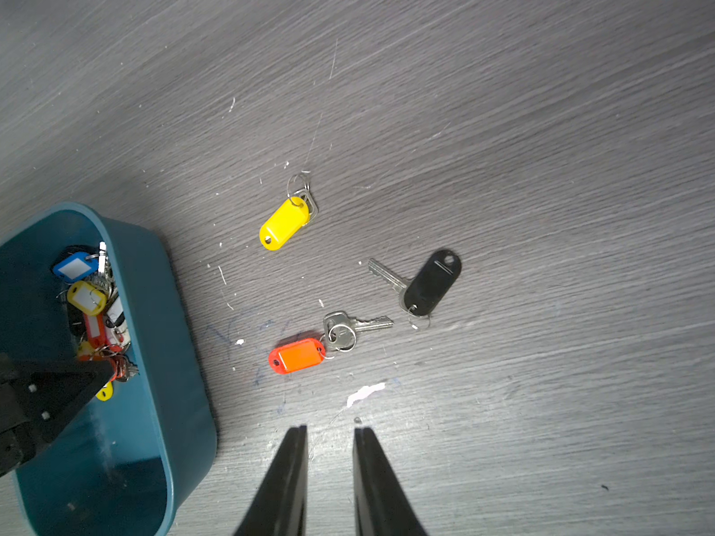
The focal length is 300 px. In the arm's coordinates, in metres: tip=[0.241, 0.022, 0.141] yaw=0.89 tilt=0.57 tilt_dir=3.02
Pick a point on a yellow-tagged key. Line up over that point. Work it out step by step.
Yellow-tagged key: at (290, 218)
Going straight down, the gripper lands at: (399, 344)
Error right in the image: about -0.085 m
Error up in the image: about 0.089 m
Image right, in the arm's axes = (cos(yaw), sin(yaw)) = (cos(0.89), sin(0.89)) = (0.629, 0.777)
Image up, in the arm's axes = (-sin(yaw), cos(yaw)) = (-0.777, 0.629)
Move = error right * image right + error up * image up = -0.085 * (0.629, 0.777) + 0.089 * (-0.777, 0.629) = (-0.123, -0.010) m
Target = tip + move = (0.241, 0.022) + (-0.123, -0.010) = (0.118, 0.012) m
Length of the move = sqrt((-0.123)^2 + (-0.010)^2) = 0.123 m
Lined up before moving (within 0.02 m)? 0.123 >= 0.02, so no
